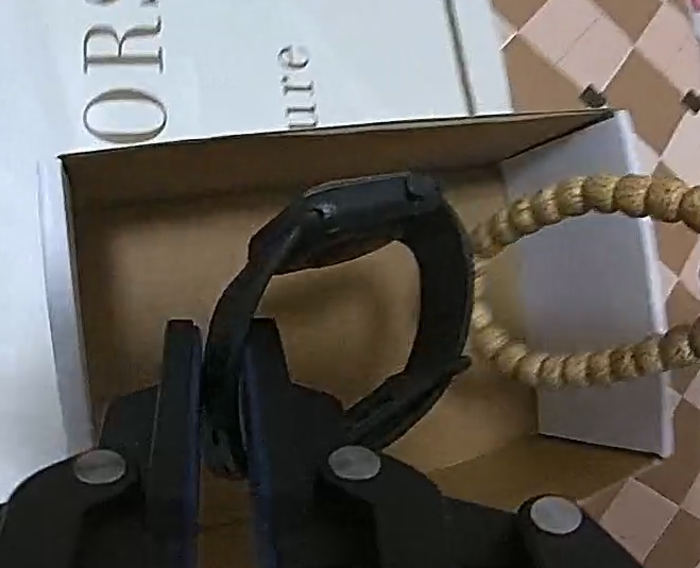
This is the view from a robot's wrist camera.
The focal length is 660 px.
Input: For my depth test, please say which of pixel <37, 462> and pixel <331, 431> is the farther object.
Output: Pixel <37, 462>
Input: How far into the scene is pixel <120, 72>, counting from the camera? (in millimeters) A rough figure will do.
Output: About 206 mm
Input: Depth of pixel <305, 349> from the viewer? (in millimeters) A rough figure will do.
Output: About 226 mm
